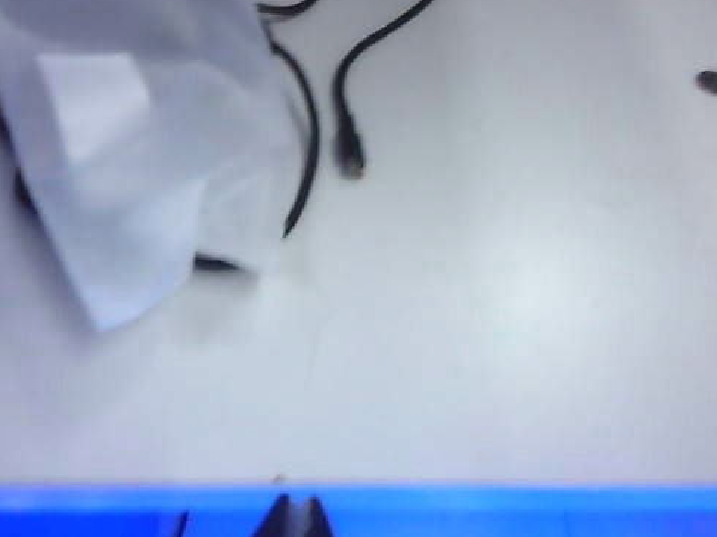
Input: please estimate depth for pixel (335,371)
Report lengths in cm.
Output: Approximately 22.8 cm
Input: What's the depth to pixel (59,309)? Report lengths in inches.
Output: Approximately 9.2 in
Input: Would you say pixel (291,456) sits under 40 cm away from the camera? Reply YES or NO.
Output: YES
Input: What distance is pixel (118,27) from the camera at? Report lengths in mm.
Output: Approximately 272 mm
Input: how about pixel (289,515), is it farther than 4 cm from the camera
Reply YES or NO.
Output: YES
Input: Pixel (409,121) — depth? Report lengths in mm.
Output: Approximately 299 mm
